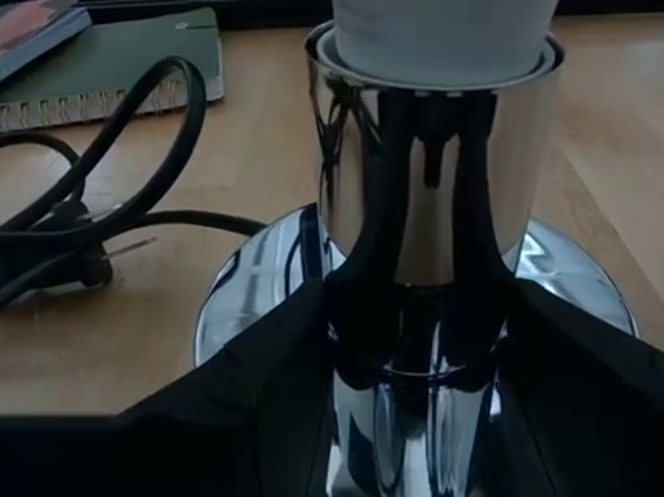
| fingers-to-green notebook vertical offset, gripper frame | up 0.7 inches |
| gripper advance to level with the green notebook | 8.3 inches |
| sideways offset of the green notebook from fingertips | left 7.4 inches |
